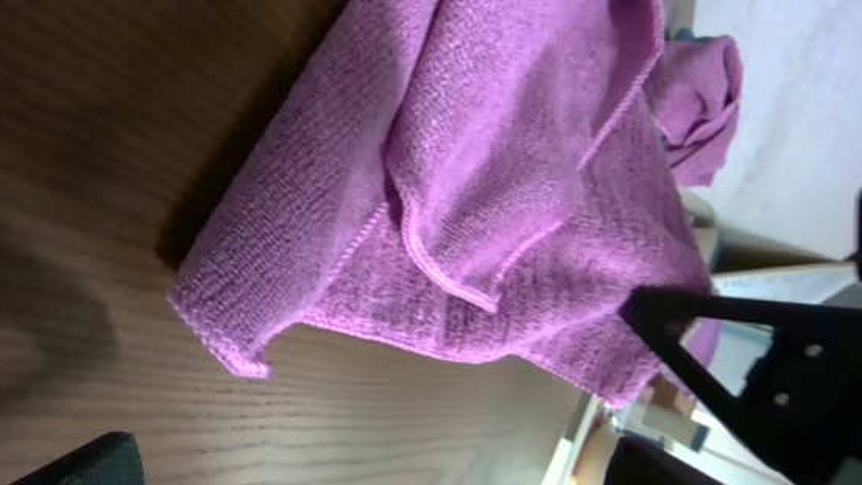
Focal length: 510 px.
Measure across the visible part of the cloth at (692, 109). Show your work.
Real size: about 14.1 cm
Edge pixels: (692, 41), (692, 184)
Size in pixels = 184 - 41 = 143 px
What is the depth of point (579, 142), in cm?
22.8
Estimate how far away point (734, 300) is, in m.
0.204
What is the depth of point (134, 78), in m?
0.098
